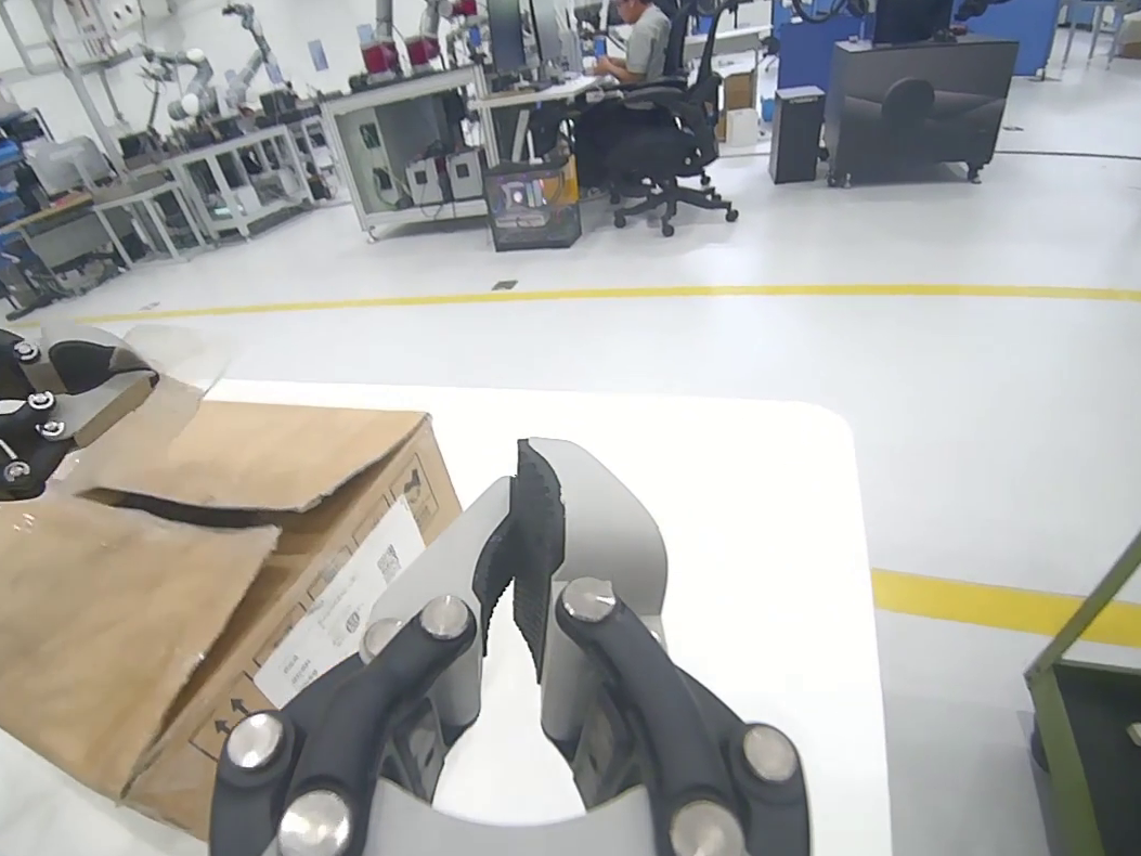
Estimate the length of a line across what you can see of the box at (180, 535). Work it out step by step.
Real span ≈ 23.1 cm
Endpoints: (19, 739), (284, 406)
Apparent span = √((284 - 19)² + (739 - 406)²) = 426 px
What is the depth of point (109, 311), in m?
3.67
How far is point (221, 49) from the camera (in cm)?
495.9
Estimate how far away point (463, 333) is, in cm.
223.5
